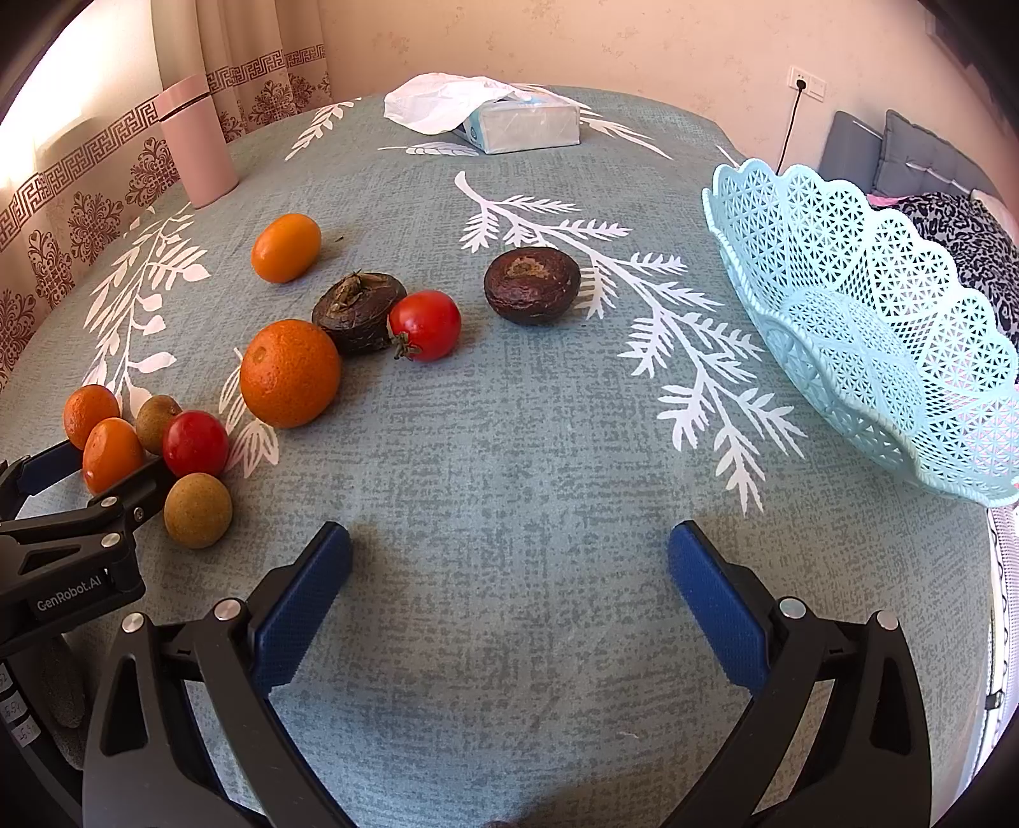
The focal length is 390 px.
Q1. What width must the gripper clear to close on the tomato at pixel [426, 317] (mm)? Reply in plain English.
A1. To fit around the tomato at pixel [426, 317], the fingers should spread 25 mm.

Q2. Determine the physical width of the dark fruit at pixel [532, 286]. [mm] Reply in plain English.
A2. Edge to edge, the dark fruit at pixel [532, 286] spans 38 mm.

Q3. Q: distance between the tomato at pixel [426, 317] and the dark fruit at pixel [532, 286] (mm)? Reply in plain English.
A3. From the tomato at pixel [426, 317] to the dark fruit at pixel [532, 286] it is 42 mm.

